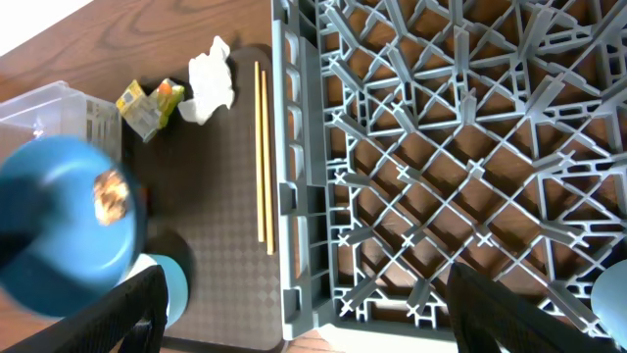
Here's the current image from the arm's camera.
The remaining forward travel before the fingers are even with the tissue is 15.1 inches.
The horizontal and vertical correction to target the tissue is 5.5 inches to the left and 0.7 inches up.
